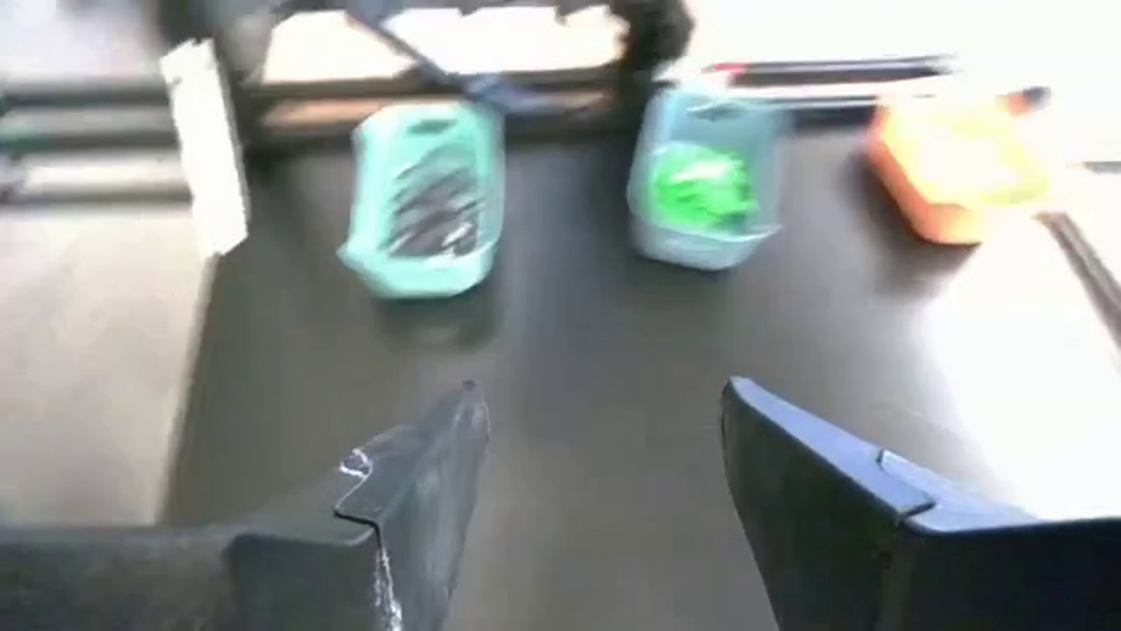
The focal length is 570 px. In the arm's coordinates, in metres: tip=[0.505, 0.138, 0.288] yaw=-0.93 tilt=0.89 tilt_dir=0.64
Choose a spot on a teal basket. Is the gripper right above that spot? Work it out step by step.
Teal basket: at (407, 130)
Spot straight below the gripper: (576, 577)
Error right in the image ≈ -0.137 m
Error up in the image ≈ 0.327 m
Image right, in the arm's axes = (cos(yaw), sin(yaw)) = (cos(-0.93), sin(-0.93)) = (0.598, -0.802)
Image up, in the arm's axes = (-sin(yaw), cos(yaw)) = (0.802, 0.598)
Move = error right × image right + error up × image up = -0.137 × (0.598, -0.802) + 0.327 × (0.802, 0.598) = (0.180, 0.305) m
Target = tip + move = (0.505, 0.138) + (0.180, 0.305) = (0.685, 0.443) m
Length of the move = √(0.180² + 0.305²) = 0.354 m
Lined up (within 0.02 m)? 0.354 ≥ 0.02, so no
